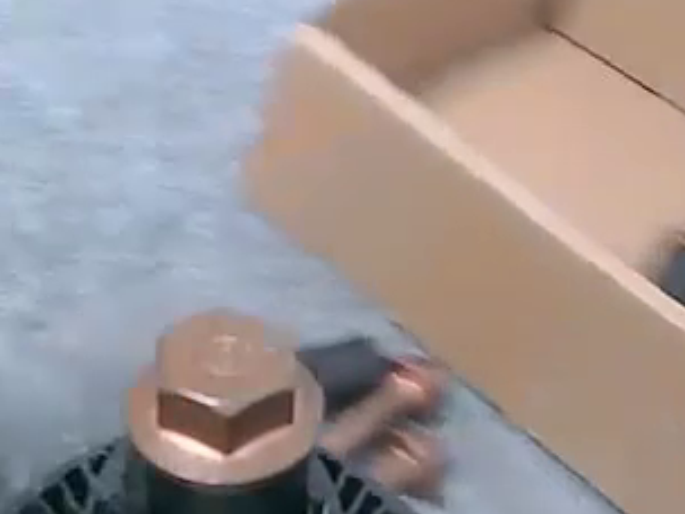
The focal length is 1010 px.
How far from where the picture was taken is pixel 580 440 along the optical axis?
0.924ft

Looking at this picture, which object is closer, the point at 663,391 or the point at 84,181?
the point at 663,391

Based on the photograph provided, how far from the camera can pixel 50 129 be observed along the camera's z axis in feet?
1.072

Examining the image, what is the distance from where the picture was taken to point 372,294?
311 mm

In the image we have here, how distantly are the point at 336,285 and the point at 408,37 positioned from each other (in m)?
0.099

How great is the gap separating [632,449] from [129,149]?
0.179m

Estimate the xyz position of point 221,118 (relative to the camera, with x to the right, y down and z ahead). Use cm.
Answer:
(-4.2, -4.8, 35.1)

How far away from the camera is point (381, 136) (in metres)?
0.277

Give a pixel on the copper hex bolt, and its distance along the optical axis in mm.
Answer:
(226, 382), 105 mm

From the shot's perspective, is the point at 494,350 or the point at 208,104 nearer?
the point at 494,350

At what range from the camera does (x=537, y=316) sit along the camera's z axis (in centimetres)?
27.0

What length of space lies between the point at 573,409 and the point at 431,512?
4.8 centimetres

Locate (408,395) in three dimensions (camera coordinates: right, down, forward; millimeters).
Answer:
(18, 38, 280)

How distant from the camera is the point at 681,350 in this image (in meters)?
0.245

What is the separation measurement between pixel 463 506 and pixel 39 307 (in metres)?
0.129

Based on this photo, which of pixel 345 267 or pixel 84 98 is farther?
pixel 84 98

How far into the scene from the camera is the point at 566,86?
0.411 m

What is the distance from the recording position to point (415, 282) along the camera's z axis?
0.296 meters
